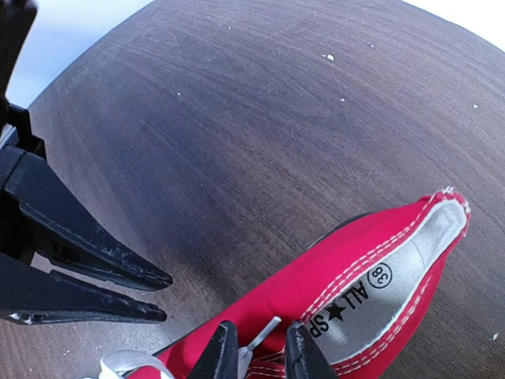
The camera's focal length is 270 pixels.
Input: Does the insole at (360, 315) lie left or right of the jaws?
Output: I'm going with right.
